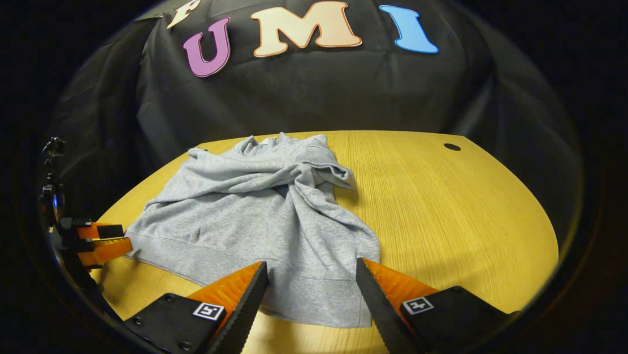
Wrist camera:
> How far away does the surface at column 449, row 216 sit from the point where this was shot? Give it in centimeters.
20.8 centimeters.
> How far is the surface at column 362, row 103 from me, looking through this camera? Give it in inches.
23.6 inches.
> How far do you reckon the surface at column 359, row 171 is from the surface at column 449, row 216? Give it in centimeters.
20.2 centimeters.
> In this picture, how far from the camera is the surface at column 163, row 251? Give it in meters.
0.167 meters.
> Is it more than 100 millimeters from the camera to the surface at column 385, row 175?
Yes.
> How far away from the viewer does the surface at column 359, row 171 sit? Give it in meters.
0.361 meters.
